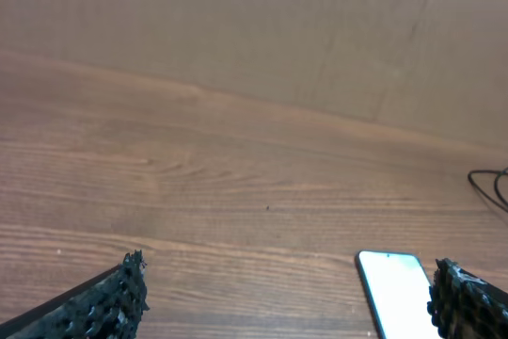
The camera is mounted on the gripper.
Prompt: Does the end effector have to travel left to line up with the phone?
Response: no

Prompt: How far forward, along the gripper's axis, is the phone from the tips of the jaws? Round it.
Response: around 17 centimetres

